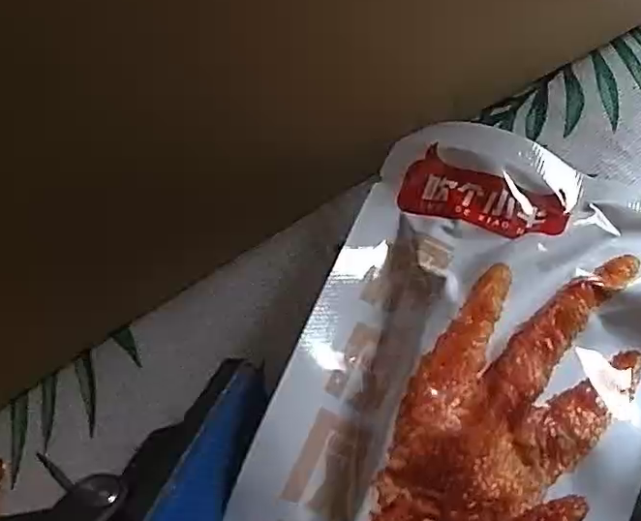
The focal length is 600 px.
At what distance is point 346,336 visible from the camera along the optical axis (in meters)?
0.11

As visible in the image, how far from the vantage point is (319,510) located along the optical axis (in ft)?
0.30

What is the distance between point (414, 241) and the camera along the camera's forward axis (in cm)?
12.0

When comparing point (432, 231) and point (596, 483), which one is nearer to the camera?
point (596, 483)

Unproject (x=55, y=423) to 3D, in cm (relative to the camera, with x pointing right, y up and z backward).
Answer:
(-6.6, -3.9, -13.1)

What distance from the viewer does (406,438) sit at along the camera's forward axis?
3.65 inches

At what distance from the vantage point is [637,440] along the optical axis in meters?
0.09

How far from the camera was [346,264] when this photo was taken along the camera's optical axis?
11.9 cm

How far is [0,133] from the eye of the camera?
78 mm

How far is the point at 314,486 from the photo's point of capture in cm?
9.4

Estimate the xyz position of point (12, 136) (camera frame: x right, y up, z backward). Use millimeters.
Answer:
(-48, 17, -80)

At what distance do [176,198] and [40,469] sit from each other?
7.5 centimetres

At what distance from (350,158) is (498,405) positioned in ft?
0.23

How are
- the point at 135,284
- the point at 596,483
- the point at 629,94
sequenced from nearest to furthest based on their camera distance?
the point at 596,483 → the point at 135,284 → the point at 629,94

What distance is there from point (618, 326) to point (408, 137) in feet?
0.21

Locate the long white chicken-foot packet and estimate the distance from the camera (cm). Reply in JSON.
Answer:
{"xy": [464, 441], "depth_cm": 9.1}

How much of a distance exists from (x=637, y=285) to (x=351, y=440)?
6.1 cm

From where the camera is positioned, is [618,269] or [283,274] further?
[283,274]
